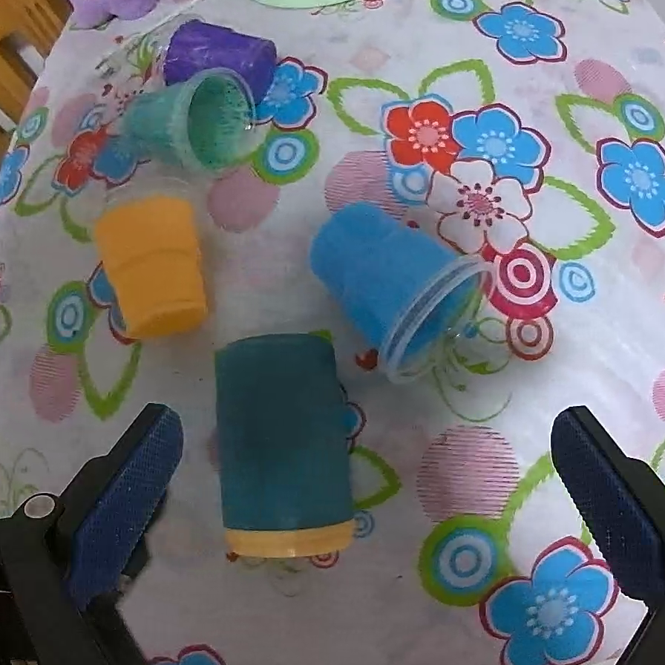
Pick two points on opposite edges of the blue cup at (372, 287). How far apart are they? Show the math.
True size: about 9.2 cm
Opposite edges: (310, 255), (456, 330)
Size in the image = sqrt((456 - 310)^2 + (330 - 255)^2) = 164 px
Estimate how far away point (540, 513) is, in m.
0.218
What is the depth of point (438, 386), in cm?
25.1
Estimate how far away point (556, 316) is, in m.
0.257
